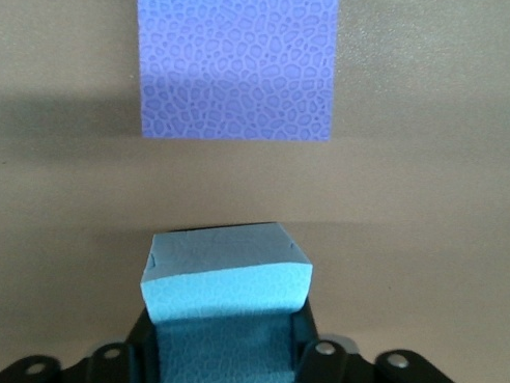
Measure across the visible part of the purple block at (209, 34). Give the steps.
True span ~ 5.4 cm
Opposite edges: (139, 33), (334, 37)
Span in pixels = sqrt((334 - 139)**2 + (37 - 33)**2) = 195 px
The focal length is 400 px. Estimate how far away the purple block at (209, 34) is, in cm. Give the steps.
Depth = focal length * true span / span in pixels = 400 * 5.4 / 195 = 11.1 cm
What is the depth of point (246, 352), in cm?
14.4
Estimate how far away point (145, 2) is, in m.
0.107
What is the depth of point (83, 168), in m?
0.173
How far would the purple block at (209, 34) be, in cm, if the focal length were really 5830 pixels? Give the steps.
Depth = focal length * true span / span in pixels = 5830 * 5.4 / 195 = 161.4 cm
